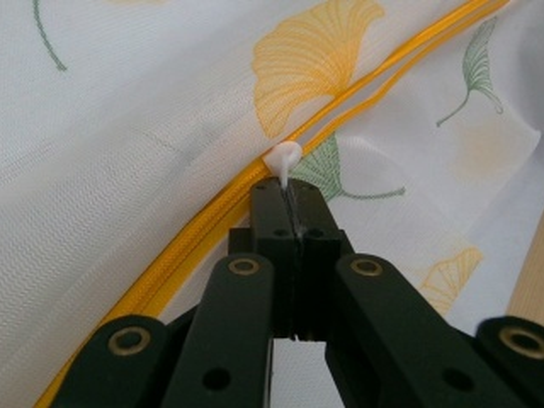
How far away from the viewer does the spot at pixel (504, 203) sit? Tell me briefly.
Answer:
Roughly 0.208 m from the viewpoint.
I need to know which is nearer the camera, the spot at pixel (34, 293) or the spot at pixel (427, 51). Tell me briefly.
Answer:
Should be the spot at pixel (34, 293).
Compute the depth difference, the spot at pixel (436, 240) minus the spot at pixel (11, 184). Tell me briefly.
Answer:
0.077 m more distance.
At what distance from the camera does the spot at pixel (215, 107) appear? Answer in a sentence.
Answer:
The spot at pixel (215, 107) sits about 0.108 m away.
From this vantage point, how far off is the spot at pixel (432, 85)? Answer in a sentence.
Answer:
That's 0.192 m.
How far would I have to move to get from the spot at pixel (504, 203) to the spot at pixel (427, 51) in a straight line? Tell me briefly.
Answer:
approx 0.092 m
